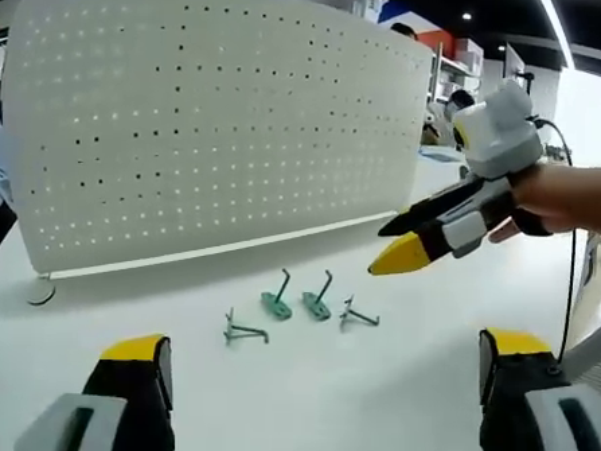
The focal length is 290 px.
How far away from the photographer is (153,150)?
0.31 metres

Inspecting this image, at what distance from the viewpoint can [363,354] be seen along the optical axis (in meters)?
0.26

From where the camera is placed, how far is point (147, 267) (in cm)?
35.5

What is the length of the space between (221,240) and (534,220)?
394mm

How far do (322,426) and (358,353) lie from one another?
9.3 centimetres

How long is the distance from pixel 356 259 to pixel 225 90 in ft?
1.00

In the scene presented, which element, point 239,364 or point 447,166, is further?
point 447,166

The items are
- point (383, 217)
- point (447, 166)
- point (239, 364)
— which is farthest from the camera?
point (447, 166)

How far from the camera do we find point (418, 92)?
0.49 meters

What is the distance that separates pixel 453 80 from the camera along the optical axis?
146.70 inches

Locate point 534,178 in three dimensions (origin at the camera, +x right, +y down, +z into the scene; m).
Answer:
(0.192, -0.035, 0.173)

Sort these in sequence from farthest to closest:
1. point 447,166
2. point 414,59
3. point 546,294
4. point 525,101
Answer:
point 447,166 → point 414,59 → point 546,294 → point 525,101

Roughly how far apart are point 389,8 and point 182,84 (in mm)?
4126

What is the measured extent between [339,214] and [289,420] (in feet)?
1.24

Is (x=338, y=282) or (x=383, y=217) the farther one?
(x=383, y=217)

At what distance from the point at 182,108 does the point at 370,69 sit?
1.001 feet

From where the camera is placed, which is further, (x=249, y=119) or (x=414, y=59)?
(x=414, y=59)

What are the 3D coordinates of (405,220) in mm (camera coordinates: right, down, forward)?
(110, -5, 285)

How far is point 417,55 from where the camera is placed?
448 millimetres

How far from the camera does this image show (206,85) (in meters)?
0.30

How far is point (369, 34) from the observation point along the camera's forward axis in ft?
1.24

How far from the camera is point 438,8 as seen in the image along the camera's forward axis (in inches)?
119.21

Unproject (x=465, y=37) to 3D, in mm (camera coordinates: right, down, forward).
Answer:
(2826, -3235, 3500)
